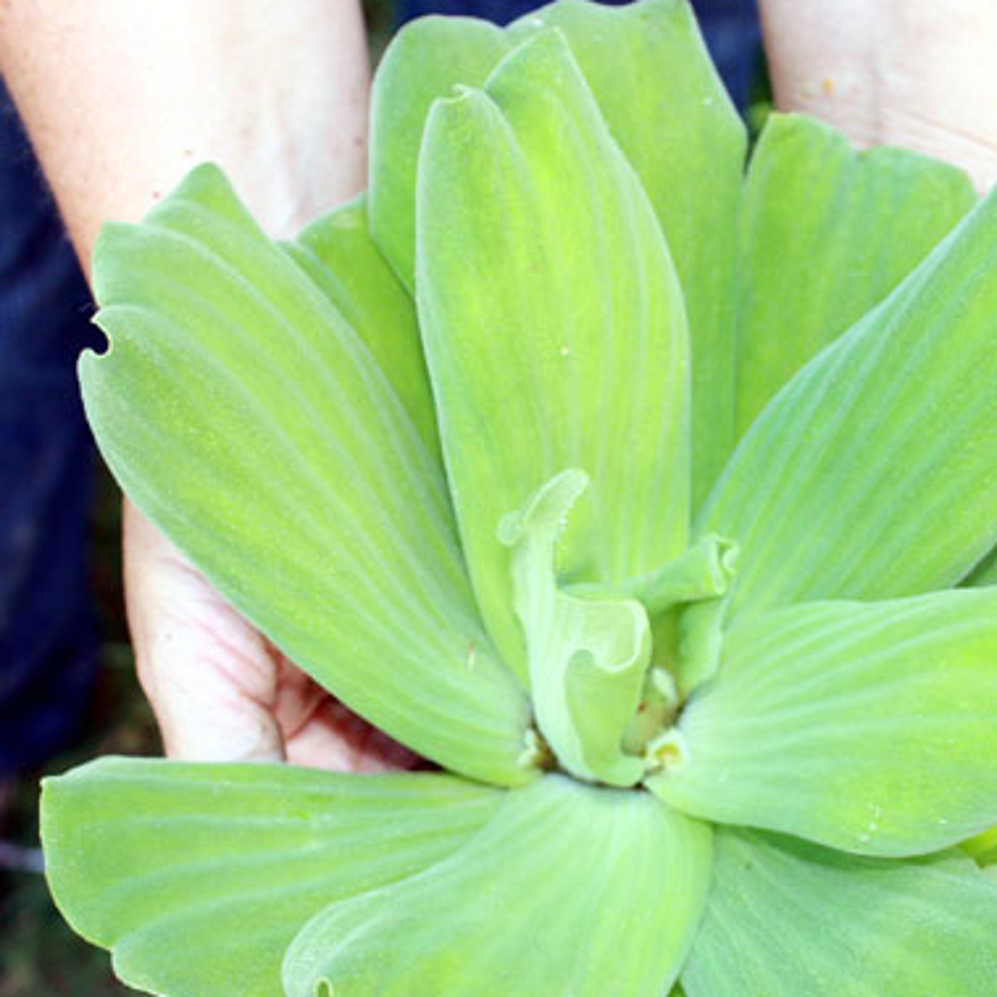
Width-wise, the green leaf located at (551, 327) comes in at 5.6 centimeters.
